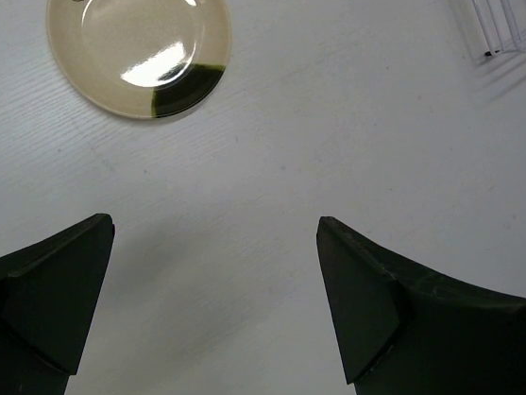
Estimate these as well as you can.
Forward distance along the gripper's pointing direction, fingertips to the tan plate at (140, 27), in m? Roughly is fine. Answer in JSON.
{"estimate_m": 0.23}
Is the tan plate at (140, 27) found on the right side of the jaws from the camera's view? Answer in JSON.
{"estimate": false}
